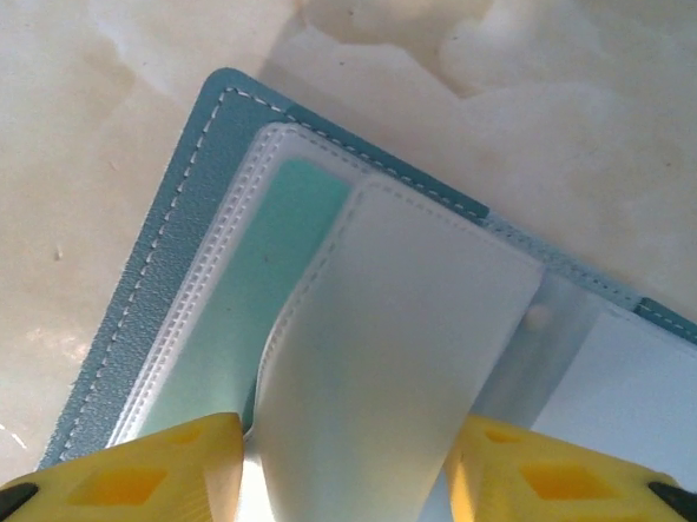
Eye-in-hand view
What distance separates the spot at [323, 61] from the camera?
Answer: 0.090m
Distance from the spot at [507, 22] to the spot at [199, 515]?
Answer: 0.103m
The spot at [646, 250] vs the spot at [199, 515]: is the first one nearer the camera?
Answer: nope
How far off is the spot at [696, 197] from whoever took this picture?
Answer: 0.104m
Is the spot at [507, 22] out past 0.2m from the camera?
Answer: nope
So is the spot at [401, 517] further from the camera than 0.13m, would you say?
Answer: nope
